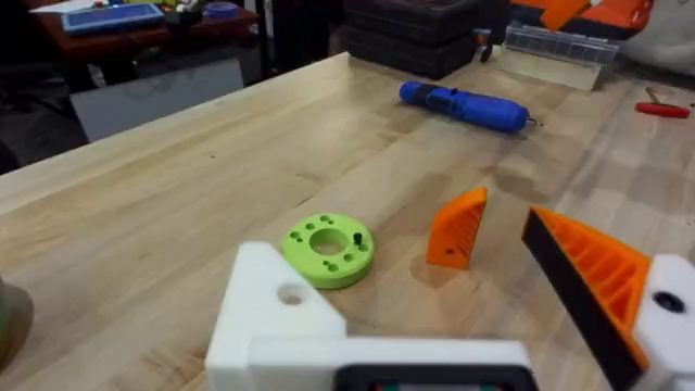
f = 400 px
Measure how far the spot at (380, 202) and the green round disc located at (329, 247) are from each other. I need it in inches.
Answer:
about 3.9 in
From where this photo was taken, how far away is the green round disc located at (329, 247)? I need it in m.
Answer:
about 0.401 m
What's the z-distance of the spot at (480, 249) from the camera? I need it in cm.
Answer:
about 41.0 cm
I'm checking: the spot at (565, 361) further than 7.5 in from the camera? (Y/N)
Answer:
Y
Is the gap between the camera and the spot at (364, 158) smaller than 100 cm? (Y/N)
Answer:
Y
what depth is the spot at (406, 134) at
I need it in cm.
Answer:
about 60.1 cm
